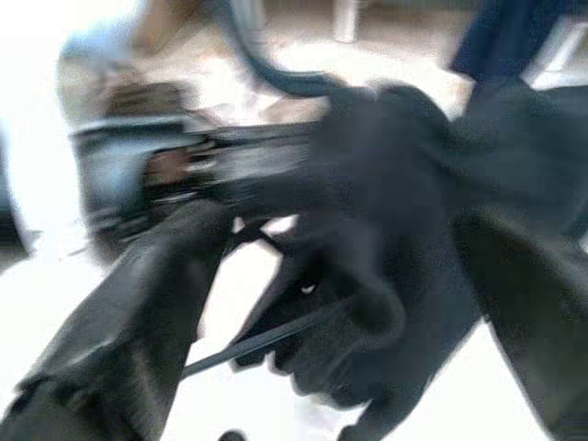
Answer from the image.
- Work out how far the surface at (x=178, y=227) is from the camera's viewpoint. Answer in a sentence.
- Relative to the camera, the surface at (x=178, y=227) sits at a depth of 2.9 inches.
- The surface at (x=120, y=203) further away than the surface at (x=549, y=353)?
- yes
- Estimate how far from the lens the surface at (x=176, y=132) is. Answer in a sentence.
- Along the camera's viewing axis, the surface at (x=176, y=132) is 4.1 inches out.
